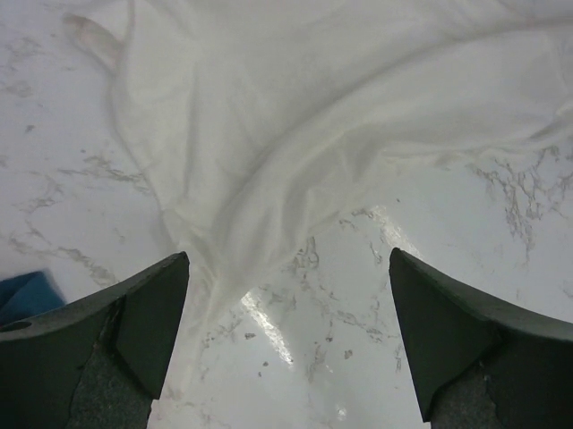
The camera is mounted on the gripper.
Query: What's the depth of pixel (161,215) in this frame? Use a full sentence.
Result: The picture puts pixel (161,215) at a depth of 36.6 centimeters.
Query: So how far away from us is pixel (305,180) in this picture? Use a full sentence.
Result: The range from the camera to pixel (305,180) is 37.1 centimeters.
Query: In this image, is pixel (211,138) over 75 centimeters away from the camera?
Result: no
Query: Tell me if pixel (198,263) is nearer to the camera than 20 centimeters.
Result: no
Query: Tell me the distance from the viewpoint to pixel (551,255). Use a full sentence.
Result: The camera depth at pixel (551,255) is 37.3 centimeters.
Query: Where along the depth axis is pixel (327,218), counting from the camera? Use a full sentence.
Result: Pixel (327,218) has a depth from the camera of 36.9 centimeters.
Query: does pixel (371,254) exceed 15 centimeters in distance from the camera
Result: yes
